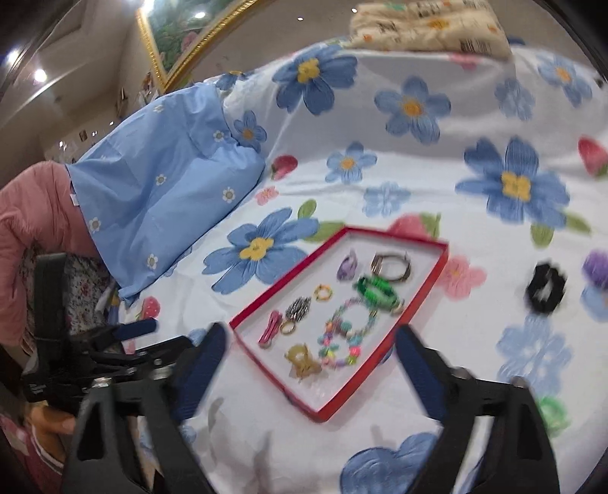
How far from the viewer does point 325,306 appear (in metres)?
0.339

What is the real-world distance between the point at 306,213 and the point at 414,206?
25.6cm

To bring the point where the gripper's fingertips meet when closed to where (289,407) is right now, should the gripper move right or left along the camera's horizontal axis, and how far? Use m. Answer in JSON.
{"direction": "left", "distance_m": 0.022}

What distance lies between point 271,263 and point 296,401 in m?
0.298

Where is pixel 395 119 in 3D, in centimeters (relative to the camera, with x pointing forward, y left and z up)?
(46.0, -20.8, 33.8)

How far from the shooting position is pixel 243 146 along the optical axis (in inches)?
31.31

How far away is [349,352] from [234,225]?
51.0 cm

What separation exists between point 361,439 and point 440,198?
43.2 cm

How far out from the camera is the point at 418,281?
0.996 ft

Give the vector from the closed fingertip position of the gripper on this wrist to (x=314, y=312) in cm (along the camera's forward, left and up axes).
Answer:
(20.6, -0.7, -3.8)

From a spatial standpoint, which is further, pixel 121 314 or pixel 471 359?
pixel 121 314

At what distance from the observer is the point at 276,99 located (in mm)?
590

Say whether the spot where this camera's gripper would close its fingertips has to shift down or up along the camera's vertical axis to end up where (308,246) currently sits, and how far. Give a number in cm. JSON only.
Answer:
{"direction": "up", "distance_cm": 6.5}

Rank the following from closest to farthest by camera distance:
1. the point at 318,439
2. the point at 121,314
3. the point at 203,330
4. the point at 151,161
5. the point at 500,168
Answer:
1. the point at 318,439
2. the point at 203,330
3. the point at 500,168
4. the point at 121,314
5. the point at 151,161

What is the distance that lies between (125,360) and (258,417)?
15.4 cm

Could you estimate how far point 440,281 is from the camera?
0.288 metres

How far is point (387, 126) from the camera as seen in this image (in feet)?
1.583

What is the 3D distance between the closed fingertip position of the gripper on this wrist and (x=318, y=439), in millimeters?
142

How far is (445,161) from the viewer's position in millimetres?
445

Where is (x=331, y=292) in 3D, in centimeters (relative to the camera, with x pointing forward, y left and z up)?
(35.5, -3.4, -4.9)

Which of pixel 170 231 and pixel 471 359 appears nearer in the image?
pixel 471 359

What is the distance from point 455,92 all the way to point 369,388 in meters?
0.600

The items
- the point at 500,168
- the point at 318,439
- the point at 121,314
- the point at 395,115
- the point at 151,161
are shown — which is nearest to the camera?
the point at 318,439

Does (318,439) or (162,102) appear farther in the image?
(162,102)

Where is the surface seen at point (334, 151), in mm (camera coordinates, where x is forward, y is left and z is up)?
(609, -74, 309)

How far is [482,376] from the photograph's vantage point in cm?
16.7

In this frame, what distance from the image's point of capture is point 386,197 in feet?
1.592
